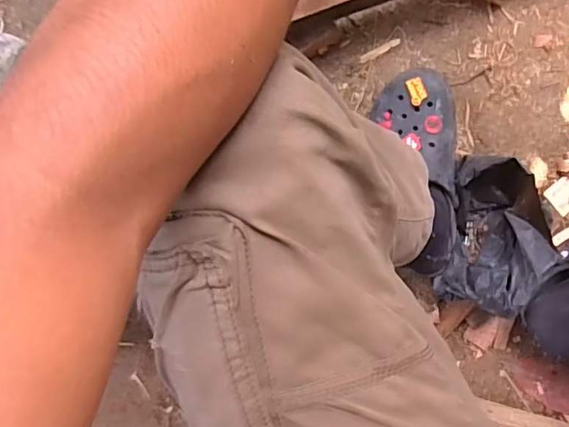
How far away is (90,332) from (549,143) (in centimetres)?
62.0

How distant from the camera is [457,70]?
659 mm

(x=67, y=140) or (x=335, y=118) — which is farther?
(x=335, y=118)

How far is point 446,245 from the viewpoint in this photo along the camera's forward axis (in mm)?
650

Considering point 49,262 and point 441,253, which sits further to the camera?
point 441,253

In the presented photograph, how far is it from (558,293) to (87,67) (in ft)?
1.835

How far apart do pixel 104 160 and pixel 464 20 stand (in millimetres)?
600

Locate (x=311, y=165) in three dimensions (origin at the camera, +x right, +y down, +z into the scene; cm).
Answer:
(1.4, -2.2, 25.1)

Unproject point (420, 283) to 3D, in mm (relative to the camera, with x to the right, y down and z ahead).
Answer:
(182, 92, 699)

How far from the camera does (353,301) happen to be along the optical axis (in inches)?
10.62

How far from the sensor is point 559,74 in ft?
2.040

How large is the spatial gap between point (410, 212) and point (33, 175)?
13.75 inches

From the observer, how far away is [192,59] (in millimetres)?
185

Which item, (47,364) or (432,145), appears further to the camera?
(432,145)

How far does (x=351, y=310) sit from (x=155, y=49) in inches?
6.01

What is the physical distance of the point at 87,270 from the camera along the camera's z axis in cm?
16.1

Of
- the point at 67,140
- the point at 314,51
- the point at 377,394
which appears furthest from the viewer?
the point at 314,51

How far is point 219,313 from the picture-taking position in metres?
0.254

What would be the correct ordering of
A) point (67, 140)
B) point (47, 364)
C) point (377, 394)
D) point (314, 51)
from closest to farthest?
point (47, 364), point (67, 140), point (377, 394), point (314, 51)

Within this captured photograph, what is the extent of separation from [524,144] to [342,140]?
1.554 feet

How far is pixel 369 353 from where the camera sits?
28.6 cm

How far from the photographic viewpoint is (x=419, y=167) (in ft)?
1.771

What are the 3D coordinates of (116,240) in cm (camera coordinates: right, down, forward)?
(-4.8, 0.8, 17.4)
